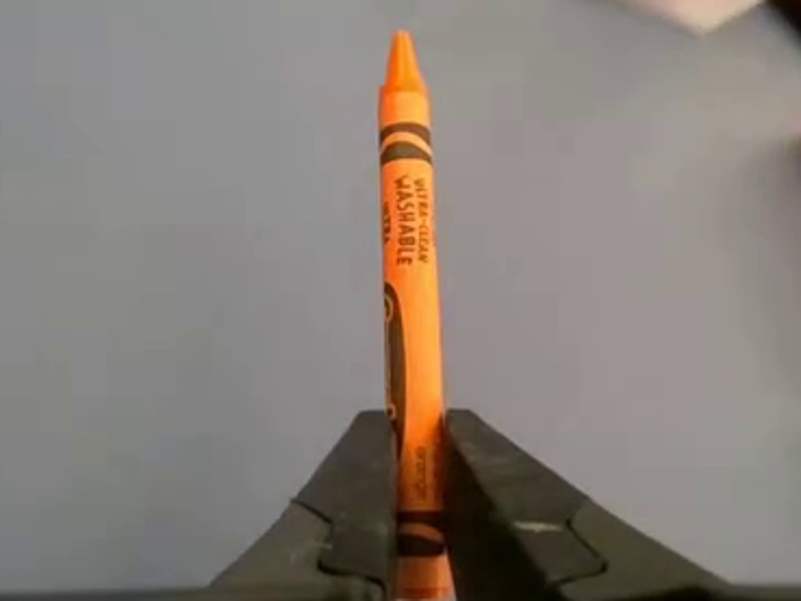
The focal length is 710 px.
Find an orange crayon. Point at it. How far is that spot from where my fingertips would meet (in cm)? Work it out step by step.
Where the fingertips would meet: at (416, 458), depth: about 10.9 cm
Orange crayon: at (404, 111), depth: about 11.2 cm
Ahead = object depth - fingertip depth = 11.2 - 10.9 = 0.3 cm
Right of the fingertips: about -0.2 cm
Down from the fingertips: about -5.4 cm
Straight-line distance = sqrt(ahead^2 + right^2 + down^2) = sqrt(0.3^2 + (-0.2)^2 + (-5.4)^2) = 5.4 cm
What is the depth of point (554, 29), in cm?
28.3
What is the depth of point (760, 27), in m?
0.420
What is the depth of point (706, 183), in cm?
30.1
